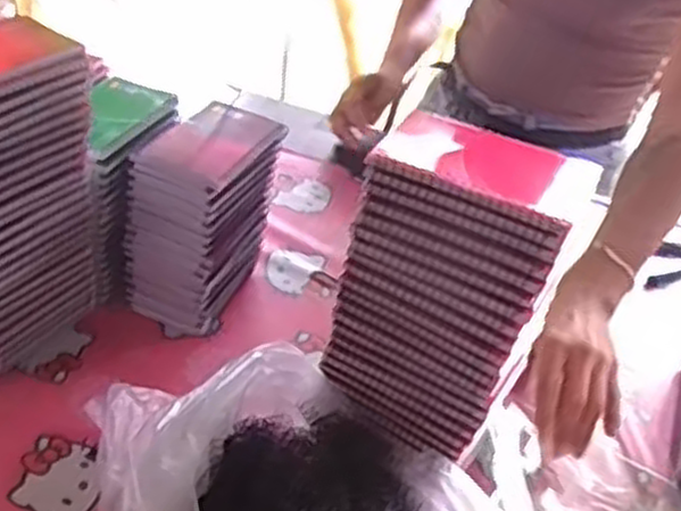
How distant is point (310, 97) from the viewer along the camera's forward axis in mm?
1826

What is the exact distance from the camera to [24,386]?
0.709 metres

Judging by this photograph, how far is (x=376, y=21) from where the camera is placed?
173.2 cm

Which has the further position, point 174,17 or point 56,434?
point 174,17

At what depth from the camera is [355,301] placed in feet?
2.082

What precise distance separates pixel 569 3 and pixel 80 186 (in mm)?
700

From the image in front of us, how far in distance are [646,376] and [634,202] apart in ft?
0.581

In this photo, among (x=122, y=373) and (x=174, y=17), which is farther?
(x=174, y=17)

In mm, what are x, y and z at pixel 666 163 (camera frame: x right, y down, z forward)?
(287, -81, 850)

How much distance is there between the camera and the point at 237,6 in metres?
1.803

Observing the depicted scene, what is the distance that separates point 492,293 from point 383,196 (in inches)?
3.81

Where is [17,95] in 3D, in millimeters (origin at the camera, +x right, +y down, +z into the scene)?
(-239, -121, 589)

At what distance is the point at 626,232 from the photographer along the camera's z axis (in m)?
0.853

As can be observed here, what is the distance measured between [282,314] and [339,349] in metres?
0.210

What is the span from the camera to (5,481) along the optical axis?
61.9cm

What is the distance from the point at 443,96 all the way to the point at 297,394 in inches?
28.30

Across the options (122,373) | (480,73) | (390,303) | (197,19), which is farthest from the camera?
(197,19)

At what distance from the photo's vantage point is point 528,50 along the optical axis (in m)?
1.172

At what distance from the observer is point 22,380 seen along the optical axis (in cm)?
71.4

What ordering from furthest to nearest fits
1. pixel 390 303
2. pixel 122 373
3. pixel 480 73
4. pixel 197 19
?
1. pixel 197 19
2. pixel 480 73
3. pixel 122 373
4. pixel 390 303

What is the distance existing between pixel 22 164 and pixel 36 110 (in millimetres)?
45

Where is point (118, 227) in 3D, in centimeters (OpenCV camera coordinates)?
(-21.1, -2.8, 76.8)

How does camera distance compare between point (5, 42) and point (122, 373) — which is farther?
point (122, 373)
